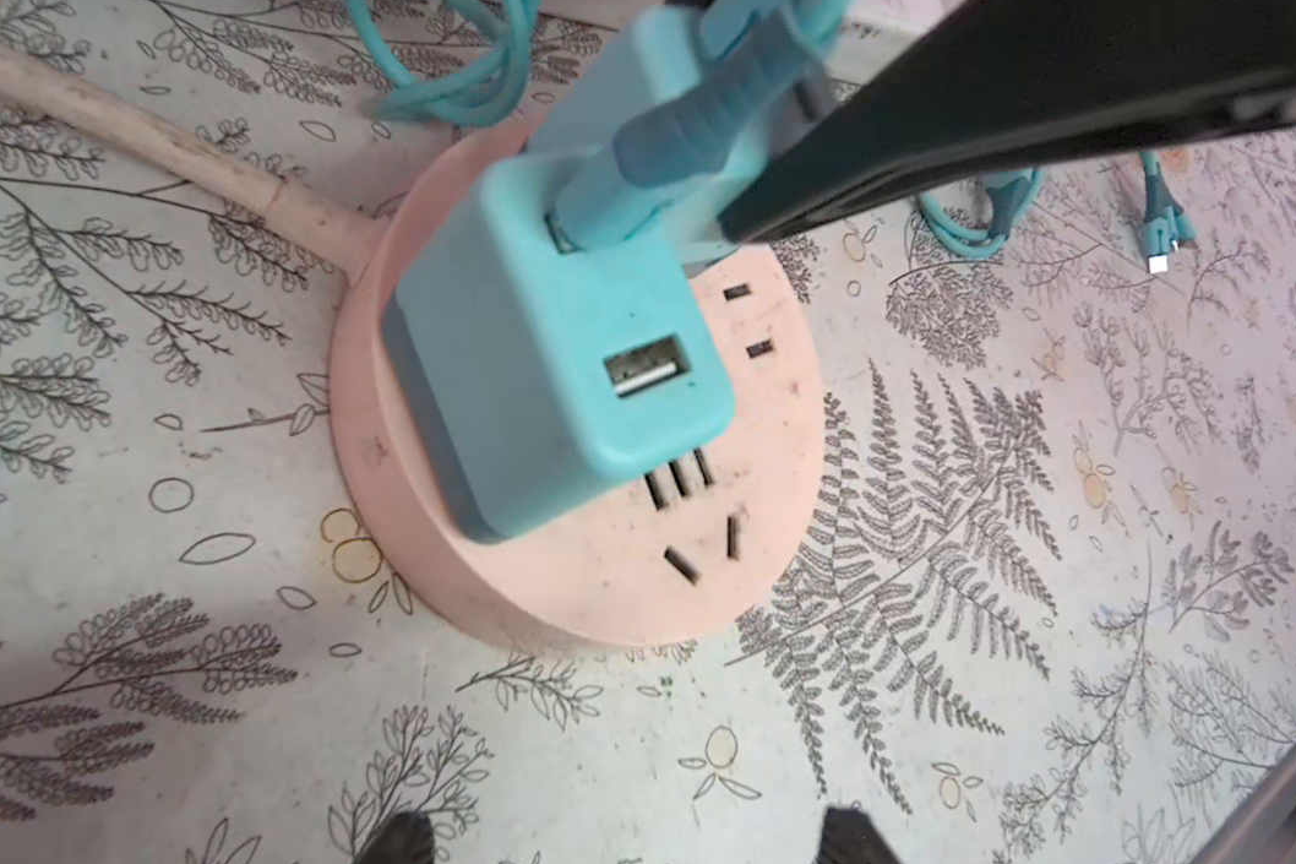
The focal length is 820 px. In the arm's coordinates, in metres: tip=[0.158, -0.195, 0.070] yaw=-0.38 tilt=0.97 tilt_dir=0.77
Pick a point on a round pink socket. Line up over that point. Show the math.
Round pink socket: pixel (606, 553)
Where the gripper would land: (431, 820)
Error right in the image ~ 0.017 m
Error up in the image ~ 0.040 m
Image right, in the arm's axes = (cos(yaw), sin(yaw)) = (cos(-0.38), sin(-0.38)) = (0.929, -0.371)
Image up, in the arm's axes = (-sin(yaw), cos(yaw)) = (0.371, 0.929)
Move = error right * image right + error up * image up = 0.017 * (0.929, -0.371) + 0.040 * (0.371, 0.929) = (0.031, 0.031) m
Target = tip + move = (0.158, -0.195) + (0.031, 0.031) = (0.189, -0.164) m
Distance to move = sqrt(0.031**2 + 0.031**2) = 0.044 m
Lined up already (within 0.02 m)? 0.044 >= 0.02, so no
